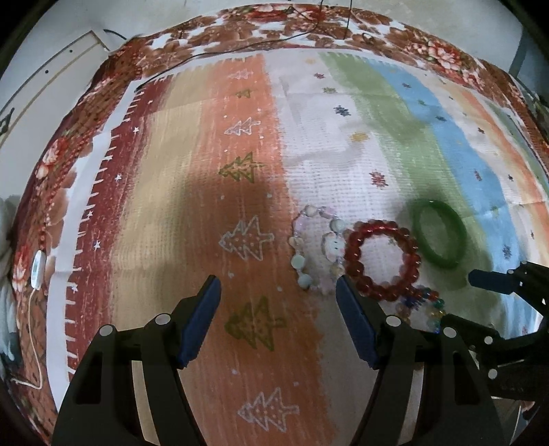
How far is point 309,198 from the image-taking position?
0.18m

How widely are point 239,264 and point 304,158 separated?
0.12m

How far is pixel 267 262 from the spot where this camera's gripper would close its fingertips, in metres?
0.03

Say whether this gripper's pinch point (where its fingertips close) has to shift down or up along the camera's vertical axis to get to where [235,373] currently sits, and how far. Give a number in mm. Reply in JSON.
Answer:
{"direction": "down", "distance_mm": 68}

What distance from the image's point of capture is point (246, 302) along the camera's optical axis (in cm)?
14.4

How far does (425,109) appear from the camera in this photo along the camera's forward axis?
25.6cm

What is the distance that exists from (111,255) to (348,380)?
9.28 inches

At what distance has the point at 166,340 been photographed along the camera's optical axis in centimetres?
6.3

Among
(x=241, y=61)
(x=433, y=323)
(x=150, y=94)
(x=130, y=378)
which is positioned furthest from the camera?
(x=241, y=61)

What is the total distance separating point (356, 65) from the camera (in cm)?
30.8

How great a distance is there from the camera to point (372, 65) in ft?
1.04

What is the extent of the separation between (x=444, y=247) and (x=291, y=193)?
0.528ft

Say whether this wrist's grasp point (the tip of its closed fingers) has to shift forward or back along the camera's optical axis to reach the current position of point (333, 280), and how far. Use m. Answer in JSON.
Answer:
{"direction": "forward", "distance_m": 0.020}

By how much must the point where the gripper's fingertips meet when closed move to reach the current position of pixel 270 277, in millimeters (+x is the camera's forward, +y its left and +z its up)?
(22, 5, -2)

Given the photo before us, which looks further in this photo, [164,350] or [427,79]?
[427,79]

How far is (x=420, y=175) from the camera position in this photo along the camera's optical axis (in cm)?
19.4

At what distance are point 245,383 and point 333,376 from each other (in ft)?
0.20

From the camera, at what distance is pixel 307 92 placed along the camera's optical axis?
25.6cm

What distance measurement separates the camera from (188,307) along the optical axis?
83mm

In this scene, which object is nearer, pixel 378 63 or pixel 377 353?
pixel 377 353

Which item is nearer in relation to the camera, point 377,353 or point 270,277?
point 377,353

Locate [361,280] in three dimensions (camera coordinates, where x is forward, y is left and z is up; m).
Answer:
(0.148, -0.064, -0.040)

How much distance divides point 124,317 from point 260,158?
19.8cm

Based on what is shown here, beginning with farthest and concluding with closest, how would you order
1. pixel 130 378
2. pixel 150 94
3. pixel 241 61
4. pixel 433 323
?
pixel 241 61, pixel 150 94, pixel 433 323, pixel 130 378

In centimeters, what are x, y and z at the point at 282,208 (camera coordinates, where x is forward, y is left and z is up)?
(17.6, -0.4, 1.5)

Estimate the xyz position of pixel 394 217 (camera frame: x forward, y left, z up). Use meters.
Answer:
(0.172, -0.107, 0.009)

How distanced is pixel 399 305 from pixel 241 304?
0.12m
